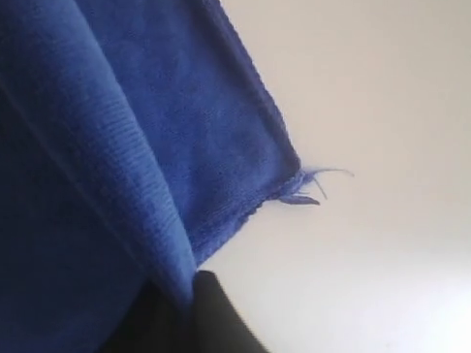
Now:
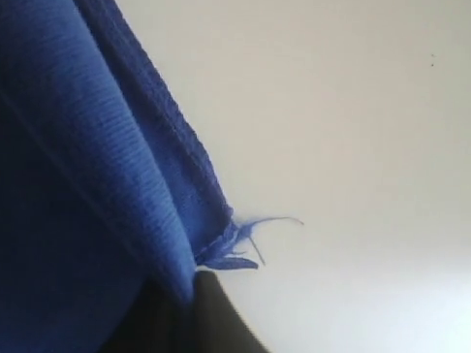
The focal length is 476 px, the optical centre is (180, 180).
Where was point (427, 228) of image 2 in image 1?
[457, 192]
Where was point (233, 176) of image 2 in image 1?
[304, 133]
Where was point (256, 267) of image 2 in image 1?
[318, 203]
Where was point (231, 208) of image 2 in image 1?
[299, 159]
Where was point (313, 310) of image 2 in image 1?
[360, 244]
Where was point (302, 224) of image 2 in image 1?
[356, 177]
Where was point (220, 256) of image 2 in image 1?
[289, 194]
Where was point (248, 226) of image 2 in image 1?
[310, 174]
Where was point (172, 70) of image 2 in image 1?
[262, 46]
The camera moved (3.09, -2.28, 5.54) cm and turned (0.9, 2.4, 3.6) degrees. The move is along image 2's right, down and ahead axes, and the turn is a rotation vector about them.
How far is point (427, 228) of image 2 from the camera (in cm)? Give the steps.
Match in image 1: (457, 192)
Lens distortion: small
With the camera's turn undone = (457, 192) rotated by (-0.9, -2.4, -3.6) degrees = (431, 183)
Shift in y = 183 - 228 = -45 px
Pixels from centre = 183 - 180 = 3 px
Depth = (focal length × move down - pixels from centre × move ahead) / shift = (476 × (-2.28) - 3 × 5.54) / (-45) = (-1085.28 - 16.62) / (-45) = -1101.9 / (-45) = 24.5 cm
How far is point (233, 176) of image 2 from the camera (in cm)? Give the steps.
Match in image 1: (304, 133)
Lens distortion: small
With the camera's turn undone = (304, 133) rotated by (-0.9, -2.4, -3.6) degrees = (280, 134)
Shift in x = 280 - 233 = 47 px
Pixels from centre = 280 - 180 = 100 px
Depth = (focal length × move right - pixels from centre × move ahead) / shift = (476 × 3.09 - 100 × 5.54) / 47 = (1470.84 - 554) / 47 = 916.84 / 47 = 19.5 cm
